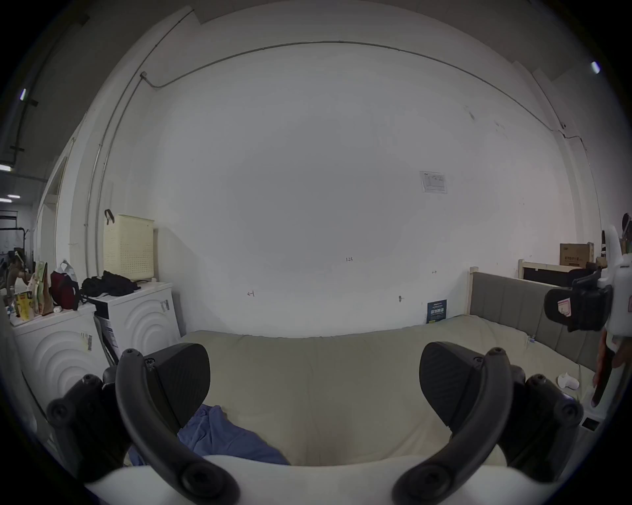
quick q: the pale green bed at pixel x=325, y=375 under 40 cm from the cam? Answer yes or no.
no
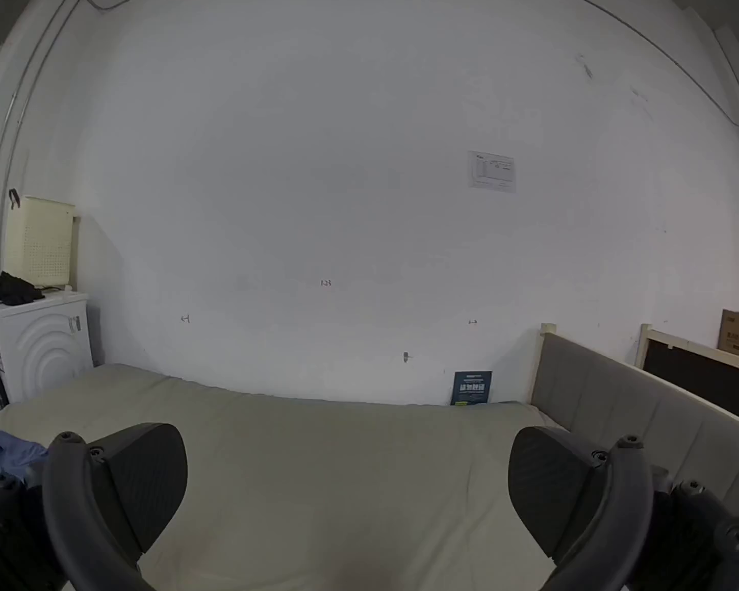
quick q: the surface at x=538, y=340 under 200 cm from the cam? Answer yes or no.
yes
